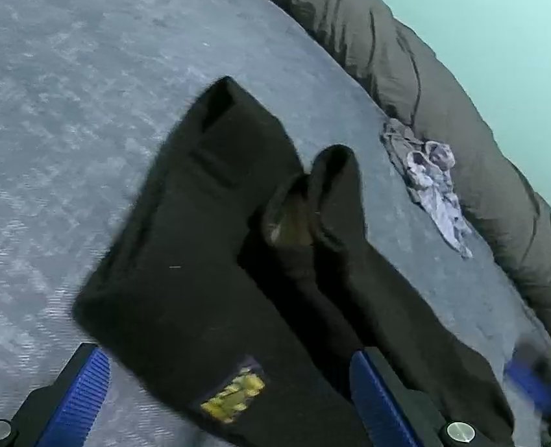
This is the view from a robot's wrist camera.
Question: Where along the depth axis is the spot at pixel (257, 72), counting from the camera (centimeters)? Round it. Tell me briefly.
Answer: From the lens, the spot at pixel (257, 72) is about 47 centimeters away.

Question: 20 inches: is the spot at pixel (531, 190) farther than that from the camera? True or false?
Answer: true

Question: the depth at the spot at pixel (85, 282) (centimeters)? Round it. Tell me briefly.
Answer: From the viewpoint of this photo, the spot at pixel (85, 282) is 17 centimeters away.

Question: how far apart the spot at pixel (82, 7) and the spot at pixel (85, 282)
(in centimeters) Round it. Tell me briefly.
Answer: Straight-line distance, the spot at pixel (82, 7) to the spot at pixel (85, 282): 26 centimeters.

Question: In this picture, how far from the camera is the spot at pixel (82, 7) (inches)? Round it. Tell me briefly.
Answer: Looking through the camera, the spot at pixel (82, 7) is about 11 inches away.

